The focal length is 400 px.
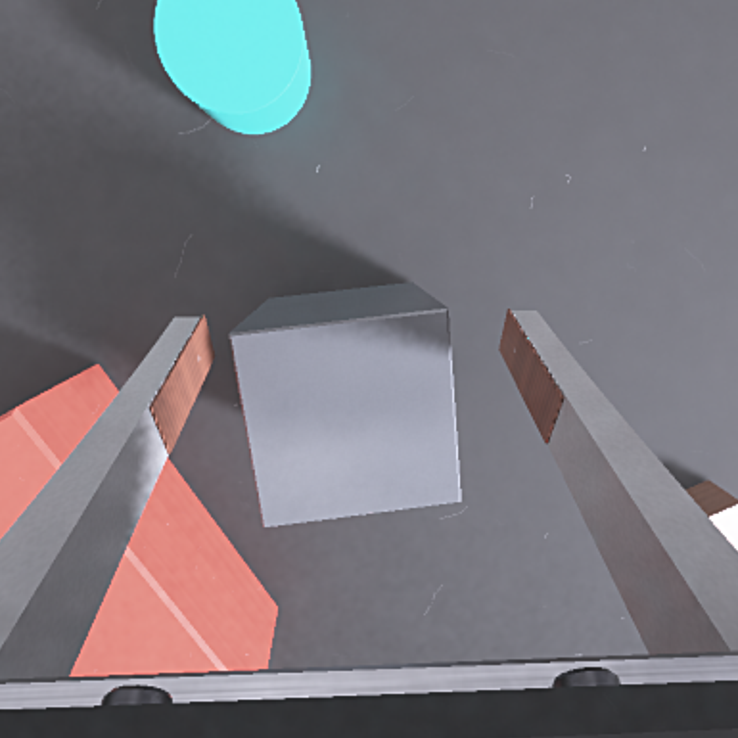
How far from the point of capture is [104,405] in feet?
0.476

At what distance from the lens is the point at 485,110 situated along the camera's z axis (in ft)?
0.419

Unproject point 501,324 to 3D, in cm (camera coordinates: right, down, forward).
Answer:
(5.1, -2.1, 15.6)

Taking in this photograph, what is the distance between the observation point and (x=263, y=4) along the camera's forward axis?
0.094 metres

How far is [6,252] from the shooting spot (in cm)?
13.5

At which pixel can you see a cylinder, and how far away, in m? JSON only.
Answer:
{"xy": [234, 41], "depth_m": 0.097}

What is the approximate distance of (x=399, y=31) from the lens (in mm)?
117

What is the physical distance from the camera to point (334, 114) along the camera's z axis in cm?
12.5

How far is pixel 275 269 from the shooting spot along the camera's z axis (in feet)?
0.469

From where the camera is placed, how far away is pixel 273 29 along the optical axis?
3.79 inches

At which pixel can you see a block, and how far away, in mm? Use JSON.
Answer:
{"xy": [347, 403], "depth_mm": 104}
